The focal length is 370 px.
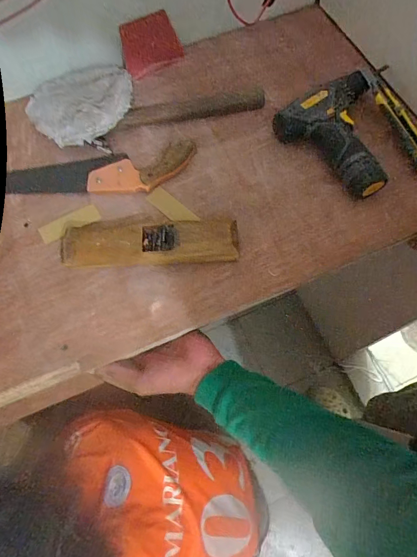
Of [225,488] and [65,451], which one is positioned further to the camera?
[225,488]

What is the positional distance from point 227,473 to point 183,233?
24.04 inches

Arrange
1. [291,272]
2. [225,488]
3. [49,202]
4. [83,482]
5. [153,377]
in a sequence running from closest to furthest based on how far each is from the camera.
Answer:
1. [153,377]
2. [291,272]
3. [49,202]
4. [83,482]
5. [225,488]

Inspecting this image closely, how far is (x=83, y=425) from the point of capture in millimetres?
698

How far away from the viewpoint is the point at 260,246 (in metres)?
0.521

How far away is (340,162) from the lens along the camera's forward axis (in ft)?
1.771

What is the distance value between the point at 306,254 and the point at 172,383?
0.827ft

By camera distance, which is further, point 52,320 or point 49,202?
point 49,202

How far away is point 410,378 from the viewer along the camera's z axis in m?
1.273

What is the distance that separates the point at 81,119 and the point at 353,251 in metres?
0.455

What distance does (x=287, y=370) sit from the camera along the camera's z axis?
1.362m

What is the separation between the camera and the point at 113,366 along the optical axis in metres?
0.476

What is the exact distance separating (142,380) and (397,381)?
1130 mm

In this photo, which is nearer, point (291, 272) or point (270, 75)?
point (291, 272)

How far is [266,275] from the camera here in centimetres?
50.3

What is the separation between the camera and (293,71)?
64.3 cm

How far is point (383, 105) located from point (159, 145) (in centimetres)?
35.4

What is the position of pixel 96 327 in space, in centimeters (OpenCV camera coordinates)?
(-14.6, 6.4, 47.8)

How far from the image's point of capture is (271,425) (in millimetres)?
390

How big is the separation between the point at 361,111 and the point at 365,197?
139 mm

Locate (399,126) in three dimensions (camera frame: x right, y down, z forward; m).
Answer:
(0.293, -0.233, 0.563)

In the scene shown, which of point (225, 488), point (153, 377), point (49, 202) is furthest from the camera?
point (225, 488)

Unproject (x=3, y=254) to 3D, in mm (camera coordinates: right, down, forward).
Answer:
(-298, -35, 532)
